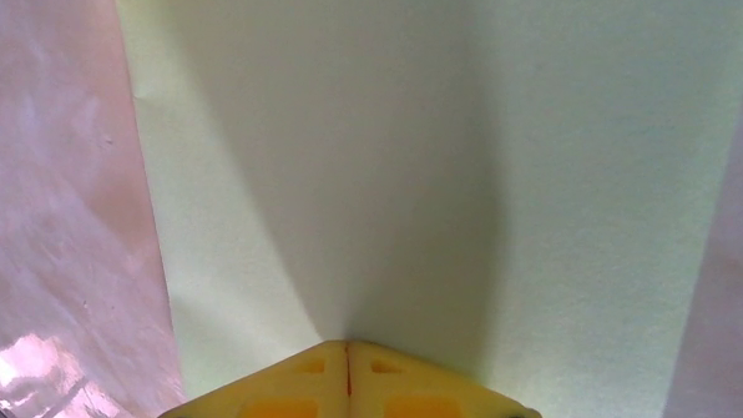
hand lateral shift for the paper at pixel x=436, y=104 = right: 1.2 cm
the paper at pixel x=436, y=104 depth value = 6.6 cm
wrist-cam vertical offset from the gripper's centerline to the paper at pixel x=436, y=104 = up: 5.3 cm
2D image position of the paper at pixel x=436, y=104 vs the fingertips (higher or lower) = higher
